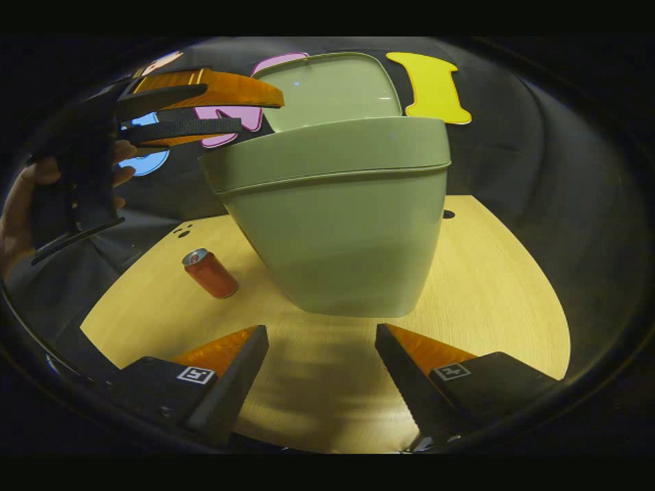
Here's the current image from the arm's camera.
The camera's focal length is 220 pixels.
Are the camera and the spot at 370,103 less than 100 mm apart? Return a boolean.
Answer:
False
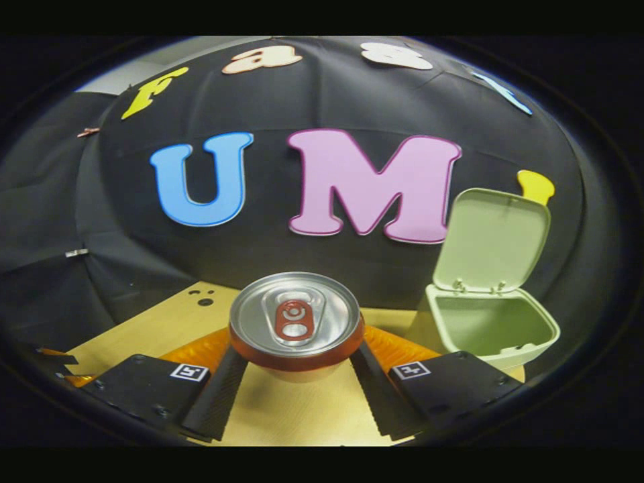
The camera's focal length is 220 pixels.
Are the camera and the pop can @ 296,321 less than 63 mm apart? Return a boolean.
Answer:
False
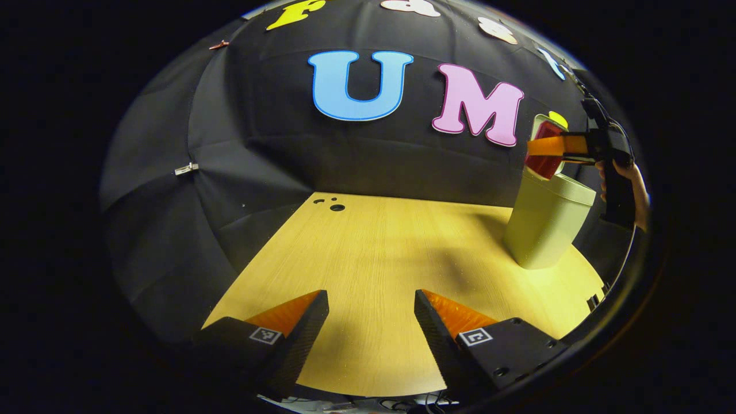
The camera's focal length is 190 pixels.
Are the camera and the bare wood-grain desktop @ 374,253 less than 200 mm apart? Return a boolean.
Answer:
False
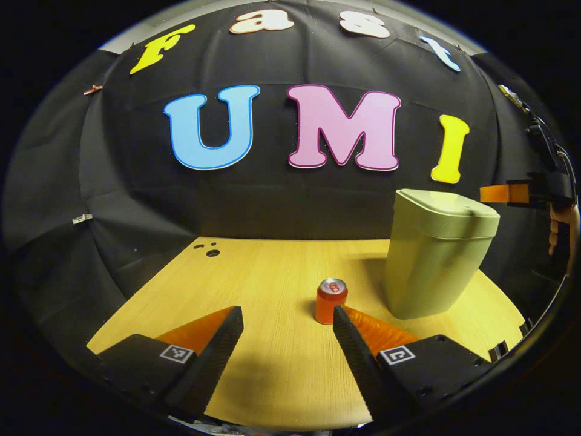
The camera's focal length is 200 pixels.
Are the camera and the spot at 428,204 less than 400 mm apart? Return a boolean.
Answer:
True
